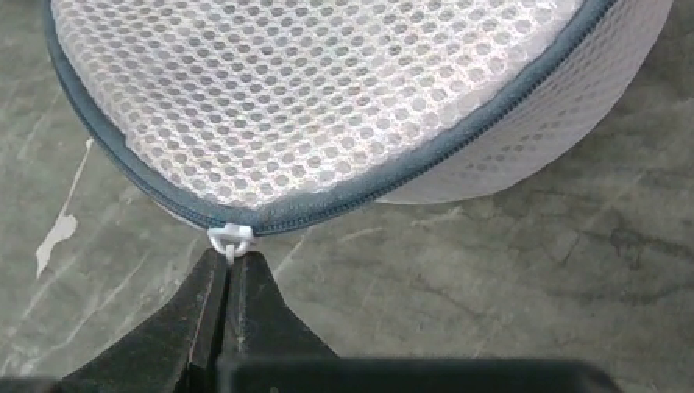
Please report the distance between the lens and the spot at pixel (106, 122).
About 152 mm
Tell me if the spot at pixel (38, 297) is nearer to the camera than 710 mm.
Yes
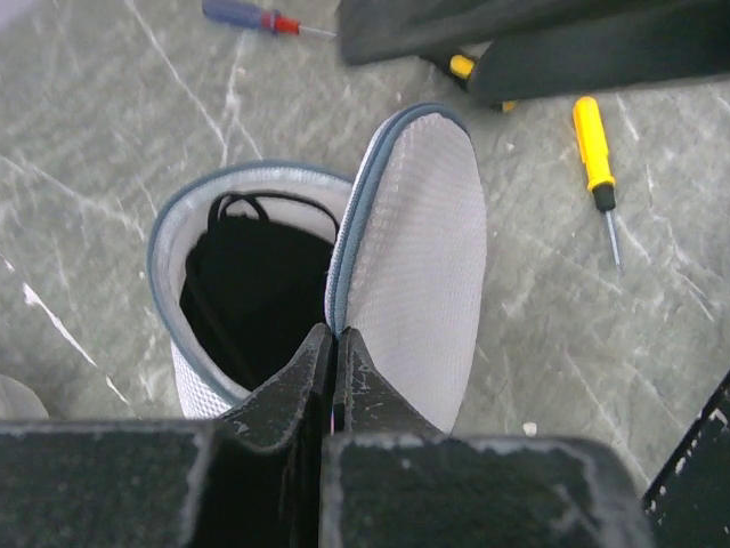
Please report the distance between the lens and the spot at pixel (110, 153).
About 430 mm
Tell me if the spot at pixel (676, 332) is nearer to the camera than 500 mm.
Yes
